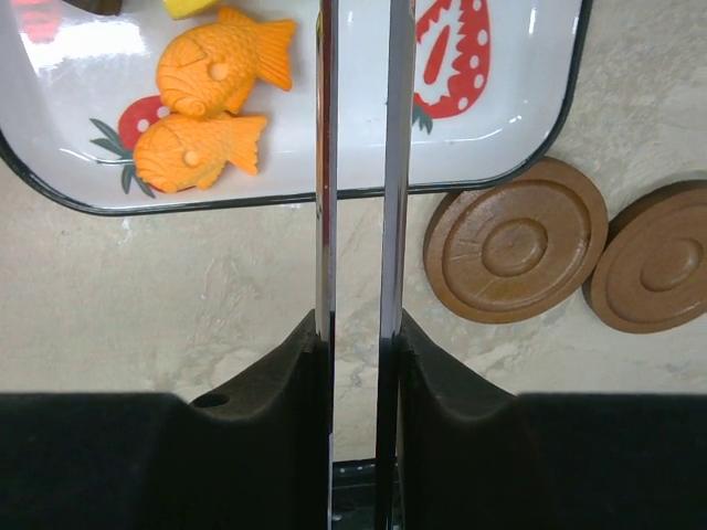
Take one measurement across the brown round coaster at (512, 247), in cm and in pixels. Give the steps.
Real size ≈ 10.9 cm
Edge pixels: (428, 279), (606, 211)
Apparent size = sqrt((606 - 428)^2 + (279 - 211)^2) = 191 px
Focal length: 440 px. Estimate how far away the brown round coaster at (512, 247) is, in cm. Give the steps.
Depth = focal length * real size / apparent size = 440 * 10.9 / 191 = 25.1 cm
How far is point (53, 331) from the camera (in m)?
0.266
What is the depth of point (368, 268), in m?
0.266
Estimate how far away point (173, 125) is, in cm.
19.1
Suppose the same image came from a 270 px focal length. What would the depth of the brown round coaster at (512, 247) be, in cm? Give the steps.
Depth = focal length * real size / apparent size = 270 * 10.9 / 191 = 15.4 cm
